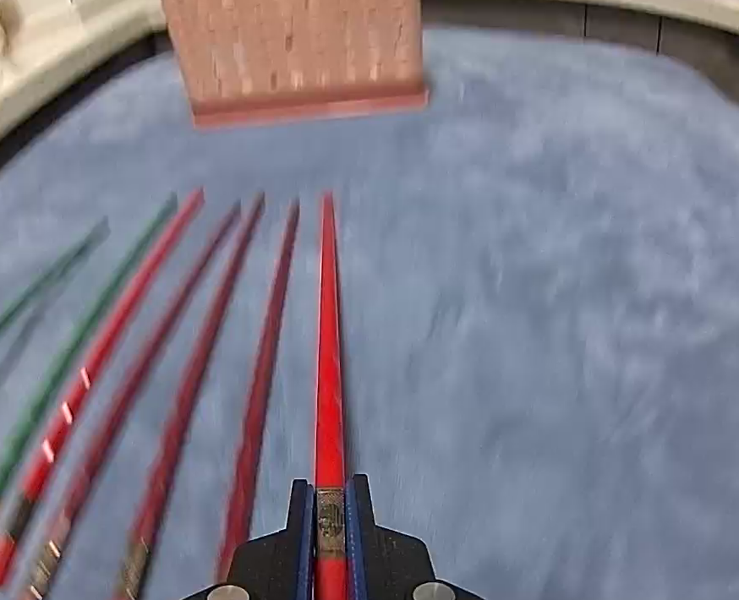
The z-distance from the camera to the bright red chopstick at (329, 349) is 189 mm.
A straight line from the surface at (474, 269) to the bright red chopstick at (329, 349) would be 82 mm long.
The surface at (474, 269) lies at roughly 233 mm from the camera.
